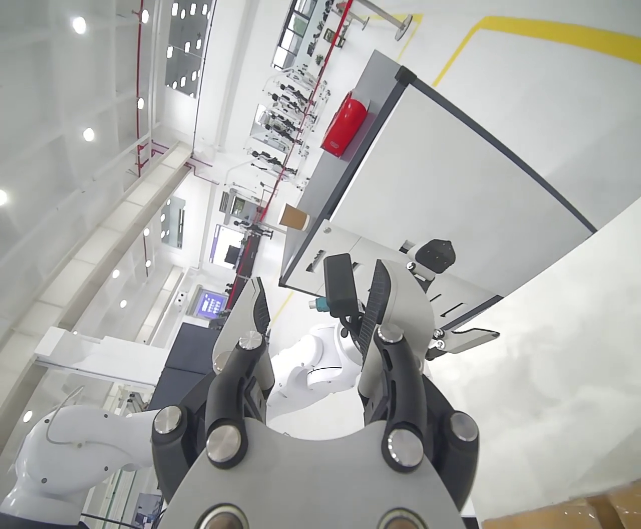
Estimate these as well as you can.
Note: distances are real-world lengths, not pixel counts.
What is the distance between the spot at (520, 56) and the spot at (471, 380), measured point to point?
66.7 in

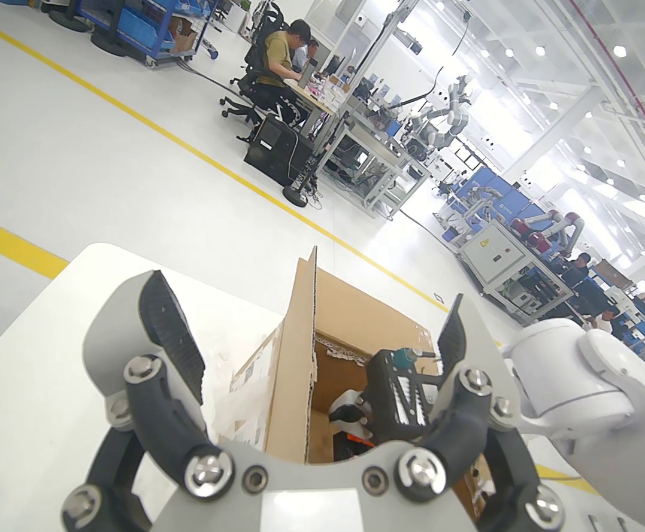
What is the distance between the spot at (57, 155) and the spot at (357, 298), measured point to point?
67.3 in

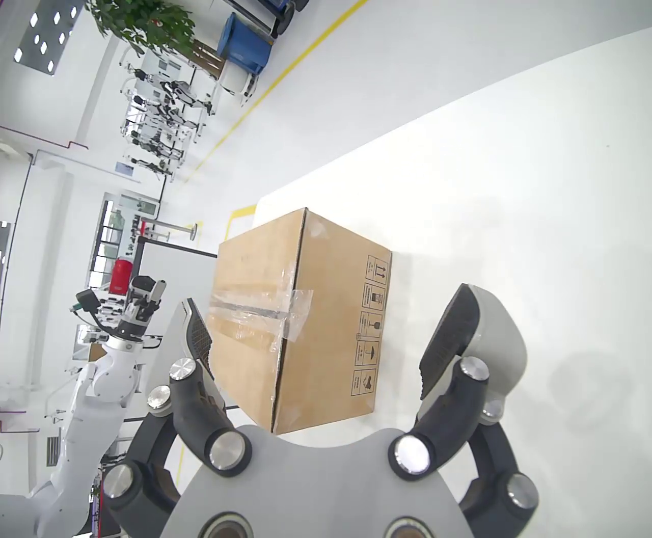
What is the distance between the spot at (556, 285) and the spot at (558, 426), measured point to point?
4.8 in

